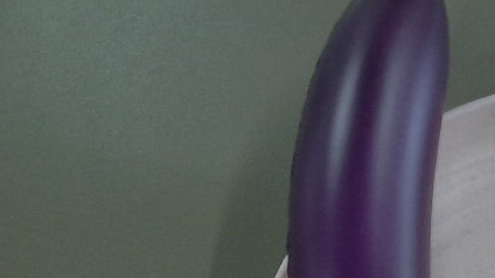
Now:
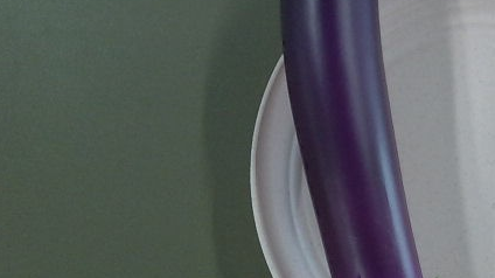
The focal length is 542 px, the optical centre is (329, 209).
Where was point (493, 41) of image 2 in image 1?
out of view
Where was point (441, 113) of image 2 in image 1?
out of view
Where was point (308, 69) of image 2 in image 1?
out of view
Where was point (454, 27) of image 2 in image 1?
out of view
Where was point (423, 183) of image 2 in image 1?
out of view
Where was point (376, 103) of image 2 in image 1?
out of view
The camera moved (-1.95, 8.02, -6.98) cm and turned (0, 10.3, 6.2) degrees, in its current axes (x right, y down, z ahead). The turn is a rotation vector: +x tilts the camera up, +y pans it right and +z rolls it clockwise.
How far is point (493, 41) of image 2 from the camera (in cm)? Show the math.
Match in image 1: out of view, so can't triangulate
Depth ≈ 28.0 cm
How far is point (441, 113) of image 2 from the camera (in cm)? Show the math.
Match in image 1: out of view, so can't triangulate
Depth ≈ 27.6 cm
